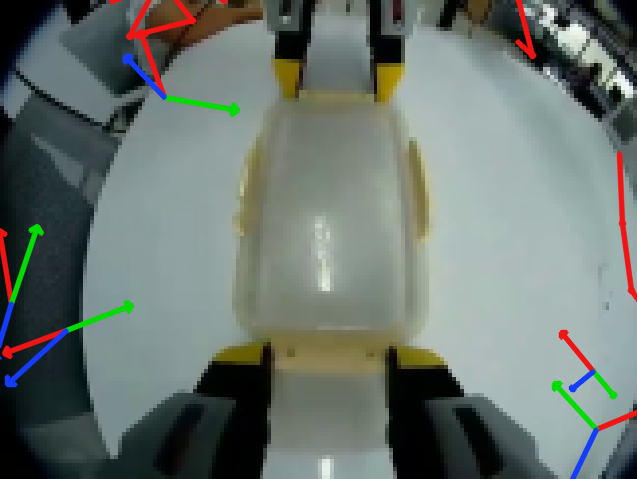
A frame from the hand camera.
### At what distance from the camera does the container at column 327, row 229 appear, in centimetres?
13.9 centimetres.

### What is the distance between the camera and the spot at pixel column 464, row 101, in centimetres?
It's roughly 17.9 centimetres from the lens.

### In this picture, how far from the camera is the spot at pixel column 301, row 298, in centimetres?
Around 12.8 centimetres.

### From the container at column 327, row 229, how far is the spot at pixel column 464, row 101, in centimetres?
Somewhere around 20.7 centimetres.

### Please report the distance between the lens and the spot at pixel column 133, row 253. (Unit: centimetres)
That's 14.1 centimetres.

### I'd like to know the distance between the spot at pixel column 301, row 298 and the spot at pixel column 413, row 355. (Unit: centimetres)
My estimate is 6.7 centimetres.

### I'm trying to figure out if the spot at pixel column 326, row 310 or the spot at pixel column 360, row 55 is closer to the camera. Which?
Should be the spot at pixel column 326, row 310.

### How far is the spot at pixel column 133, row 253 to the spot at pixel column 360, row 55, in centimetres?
About 29.4 centimetres apart.

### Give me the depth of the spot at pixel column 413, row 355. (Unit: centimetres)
Looks like 8.7 centimetres.

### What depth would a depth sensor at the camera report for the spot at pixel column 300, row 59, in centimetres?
12.8 centimetres.

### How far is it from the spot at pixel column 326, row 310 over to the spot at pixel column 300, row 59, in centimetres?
That's roughly 16.6 centimetres.

